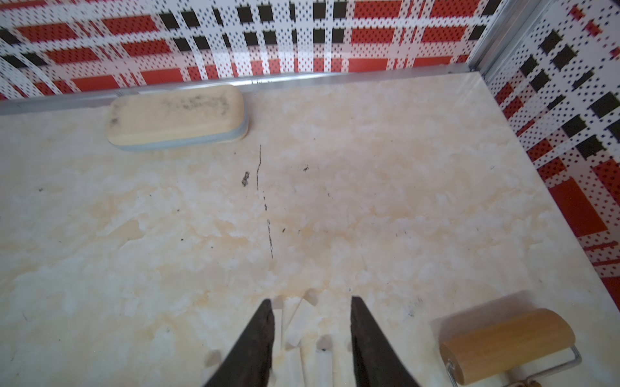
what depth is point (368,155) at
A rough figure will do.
30 cm
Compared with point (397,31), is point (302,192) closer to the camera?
yes
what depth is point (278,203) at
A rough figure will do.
27 cm
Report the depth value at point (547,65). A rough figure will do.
31 cm
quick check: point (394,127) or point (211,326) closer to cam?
point (211,326)
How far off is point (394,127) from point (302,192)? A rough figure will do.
16 cm
